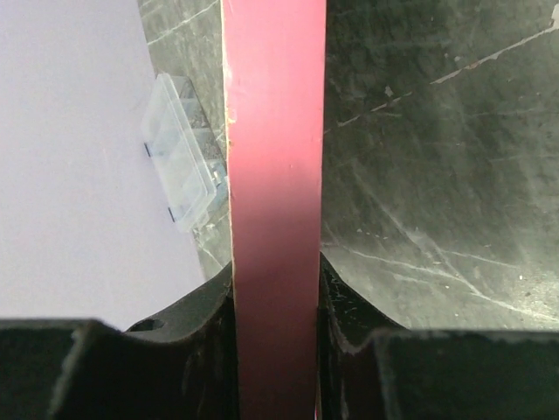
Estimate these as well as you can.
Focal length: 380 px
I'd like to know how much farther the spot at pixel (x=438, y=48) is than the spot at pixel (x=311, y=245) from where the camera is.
7.1 in.
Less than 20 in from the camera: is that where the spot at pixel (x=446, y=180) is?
Yes.
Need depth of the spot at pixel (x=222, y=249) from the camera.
23.1 in.
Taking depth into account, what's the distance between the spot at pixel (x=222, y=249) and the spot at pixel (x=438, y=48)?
16.5 in.
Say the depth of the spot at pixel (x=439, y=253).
11.6 in.
